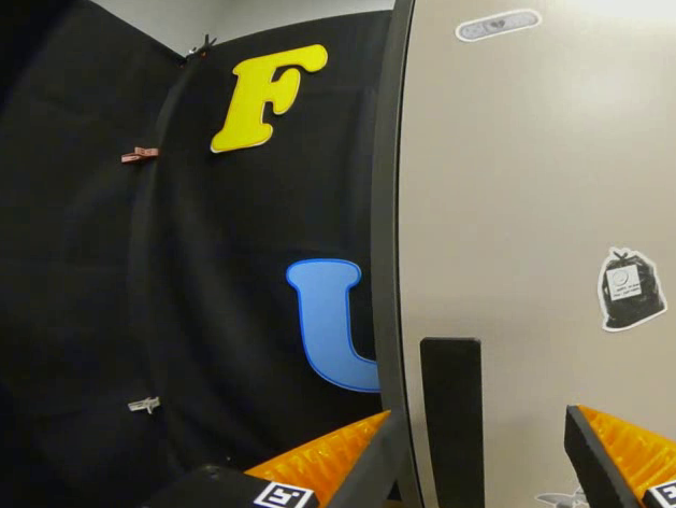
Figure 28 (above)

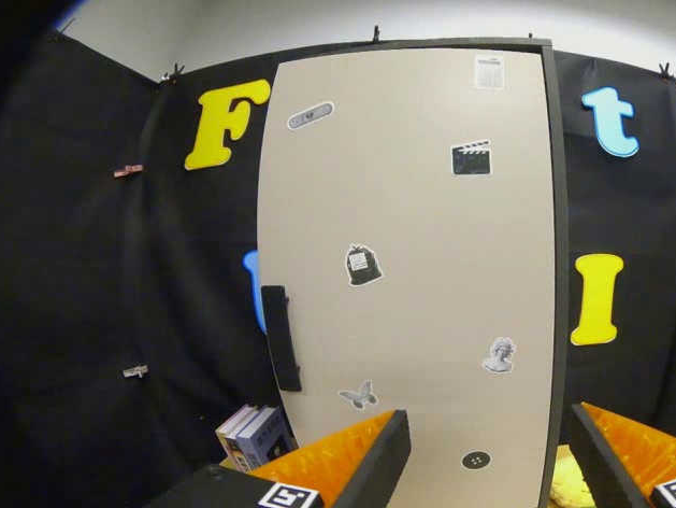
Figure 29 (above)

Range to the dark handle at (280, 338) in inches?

14.7

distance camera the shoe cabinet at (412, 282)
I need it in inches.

13.3

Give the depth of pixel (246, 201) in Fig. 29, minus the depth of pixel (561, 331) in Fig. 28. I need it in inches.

30.1

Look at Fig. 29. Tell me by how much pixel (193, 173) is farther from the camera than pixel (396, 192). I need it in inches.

24.9

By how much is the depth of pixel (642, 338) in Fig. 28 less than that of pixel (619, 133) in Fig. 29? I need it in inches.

23.7

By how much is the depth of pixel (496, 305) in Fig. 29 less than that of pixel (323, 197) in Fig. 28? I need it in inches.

15.1

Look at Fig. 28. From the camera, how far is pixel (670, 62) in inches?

4.9

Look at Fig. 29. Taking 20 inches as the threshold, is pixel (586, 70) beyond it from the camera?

Yes

